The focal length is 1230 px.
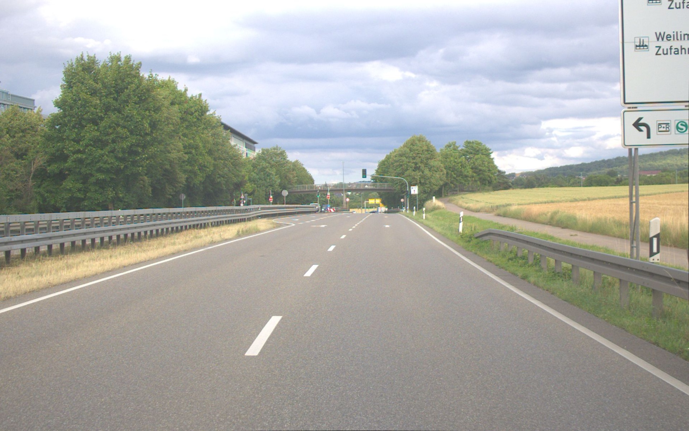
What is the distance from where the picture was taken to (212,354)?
11720mm

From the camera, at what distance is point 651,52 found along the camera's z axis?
63.2 ft

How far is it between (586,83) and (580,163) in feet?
4.13

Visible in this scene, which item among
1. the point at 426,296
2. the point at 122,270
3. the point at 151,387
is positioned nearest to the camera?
the point at 151,387

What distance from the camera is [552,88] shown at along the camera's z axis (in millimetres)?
19630

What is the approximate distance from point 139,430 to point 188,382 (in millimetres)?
2037

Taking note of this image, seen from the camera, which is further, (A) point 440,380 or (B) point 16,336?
(B) point 16,336

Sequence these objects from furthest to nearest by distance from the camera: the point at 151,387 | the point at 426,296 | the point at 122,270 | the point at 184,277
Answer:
the point at 122,270 → the point at 184,277 → the point at 426,296 → the point at 151,387

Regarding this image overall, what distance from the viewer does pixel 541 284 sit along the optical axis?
2118 centimetres

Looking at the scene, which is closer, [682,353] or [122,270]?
[682,353]

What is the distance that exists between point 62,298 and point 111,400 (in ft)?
30.0

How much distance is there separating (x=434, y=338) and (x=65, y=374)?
4339 millimetres

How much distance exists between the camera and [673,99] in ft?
63.2

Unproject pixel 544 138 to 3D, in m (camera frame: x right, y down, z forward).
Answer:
(3.24, -1.16, 19.71)

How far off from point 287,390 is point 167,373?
150cm

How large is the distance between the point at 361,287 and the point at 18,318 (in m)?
6.69

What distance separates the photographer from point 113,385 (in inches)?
386

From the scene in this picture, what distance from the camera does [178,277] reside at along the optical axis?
2234 centimetres

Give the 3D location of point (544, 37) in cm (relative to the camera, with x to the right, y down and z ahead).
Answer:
(322, -274, 1959)

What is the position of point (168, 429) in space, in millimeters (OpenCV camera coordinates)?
(-1118, 1394, 7917)

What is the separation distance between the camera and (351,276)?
23034 mm

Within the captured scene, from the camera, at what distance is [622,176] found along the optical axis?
1967 cm

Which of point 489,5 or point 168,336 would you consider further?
point 489,5
